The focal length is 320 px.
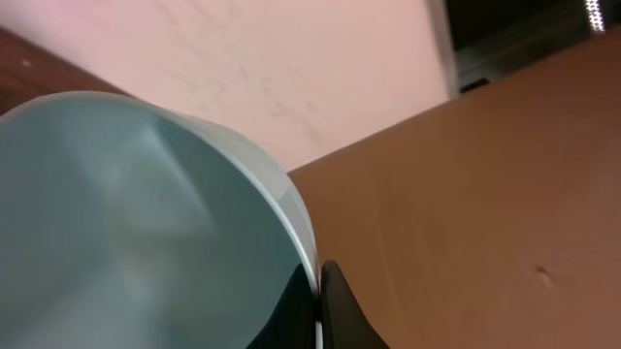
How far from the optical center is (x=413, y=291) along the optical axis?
0.47m

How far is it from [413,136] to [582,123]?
22.8cm

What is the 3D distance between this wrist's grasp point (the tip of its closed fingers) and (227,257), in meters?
0.06

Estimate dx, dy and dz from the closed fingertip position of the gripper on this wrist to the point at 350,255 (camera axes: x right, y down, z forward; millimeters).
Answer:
(73, 104, 435)

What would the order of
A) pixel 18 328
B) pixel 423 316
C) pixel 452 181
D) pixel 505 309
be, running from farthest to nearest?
pixel 452 181, pixel 423 316, pixel 505 309, pixel 18 328

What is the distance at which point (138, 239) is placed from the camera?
0.14m

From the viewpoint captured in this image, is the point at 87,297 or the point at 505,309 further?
the point at 505,309

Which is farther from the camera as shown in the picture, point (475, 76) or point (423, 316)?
point (475, 76)

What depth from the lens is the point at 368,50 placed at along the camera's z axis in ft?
1.34

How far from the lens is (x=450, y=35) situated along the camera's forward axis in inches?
16.70

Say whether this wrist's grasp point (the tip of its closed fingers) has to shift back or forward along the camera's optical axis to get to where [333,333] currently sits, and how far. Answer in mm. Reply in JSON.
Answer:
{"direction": "back", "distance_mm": 38}

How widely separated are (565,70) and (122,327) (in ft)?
2.00

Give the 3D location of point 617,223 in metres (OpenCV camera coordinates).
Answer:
(0.377, 0.061, 0.380)

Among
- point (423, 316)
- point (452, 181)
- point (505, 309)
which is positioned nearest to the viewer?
point (505, 309)

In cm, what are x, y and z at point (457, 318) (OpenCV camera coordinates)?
(20.4, 19.9, 42.6)

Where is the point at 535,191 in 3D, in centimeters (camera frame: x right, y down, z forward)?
(31.5, 2.6, 43.2)

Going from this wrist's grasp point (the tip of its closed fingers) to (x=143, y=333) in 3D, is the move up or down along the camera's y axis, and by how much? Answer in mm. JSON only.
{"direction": "down", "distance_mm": 35}

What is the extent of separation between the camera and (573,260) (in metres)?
0.39

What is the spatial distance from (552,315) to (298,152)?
438 mm

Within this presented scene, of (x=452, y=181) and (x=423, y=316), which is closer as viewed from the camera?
(x=423, y=316)

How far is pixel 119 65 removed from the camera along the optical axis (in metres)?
0.35

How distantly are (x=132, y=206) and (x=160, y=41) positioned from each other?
0.27m

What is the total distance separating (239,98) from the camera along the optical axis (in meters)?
0.44

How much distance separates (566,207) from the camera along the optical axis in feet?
1.34

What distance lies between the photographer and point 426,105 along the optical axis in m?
0.54

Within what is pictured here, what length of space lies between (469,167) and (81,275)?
0.50m
